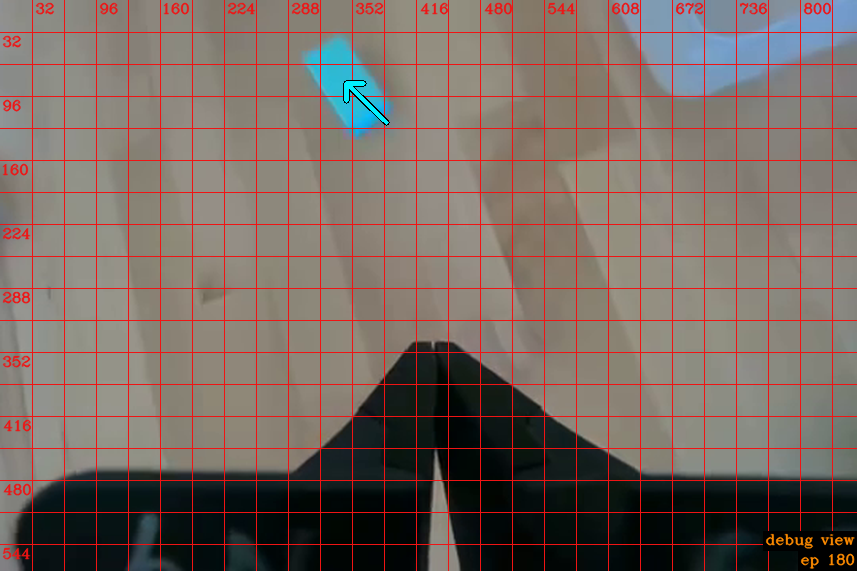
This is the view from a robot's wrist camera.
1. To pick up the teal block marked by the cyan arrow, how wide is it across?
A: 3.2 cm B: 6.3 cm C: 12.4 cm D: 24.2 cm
A: 3.2 cm
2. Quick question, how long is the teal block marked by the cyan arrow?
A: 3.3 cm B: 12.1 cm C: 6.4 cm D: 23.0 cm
C: 6.4 cm
